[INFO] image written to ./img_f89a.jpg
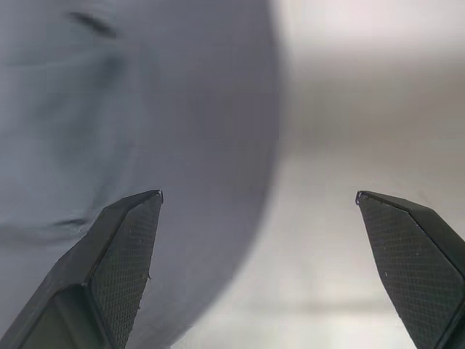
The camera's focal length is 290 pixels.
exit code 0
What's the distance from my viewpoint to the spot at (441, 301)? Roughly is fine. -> About 63 mm.
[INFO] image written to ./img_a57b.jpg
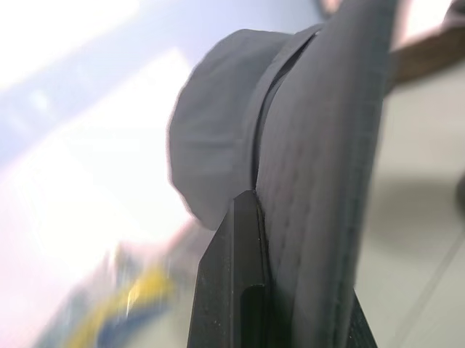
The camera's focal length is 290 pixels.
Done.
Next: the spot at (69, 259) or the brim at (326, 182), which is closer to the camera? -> Pretty sure it's the brim at (326, 182).
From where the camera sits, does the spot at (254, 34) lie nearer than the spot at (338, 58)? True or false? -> false
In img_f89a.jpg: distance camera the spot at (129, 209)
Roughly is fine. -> 76 mm.
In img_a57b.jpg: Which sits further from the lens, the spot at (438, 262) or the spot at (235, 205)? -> The spot at (438, 262) is the more distant one.
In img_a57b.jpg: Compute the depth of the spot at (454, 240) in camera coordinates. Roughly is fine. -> Around 302 mm.
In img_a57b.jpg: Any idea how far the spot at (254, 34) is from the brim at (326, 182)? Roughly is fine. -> I get 151 mm.
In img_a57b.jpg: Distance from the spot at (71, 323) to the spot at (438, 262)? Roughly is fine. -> Straight line: 520 mm.
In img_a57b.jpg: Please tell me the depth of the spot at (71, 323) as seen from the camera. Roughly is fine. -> The depth is 454 mm.
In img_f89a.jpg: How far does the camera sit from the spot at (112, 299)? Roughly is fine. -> I'd estimate 64 mm.
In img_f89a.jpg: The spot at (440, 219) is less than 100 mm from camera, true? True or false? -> true
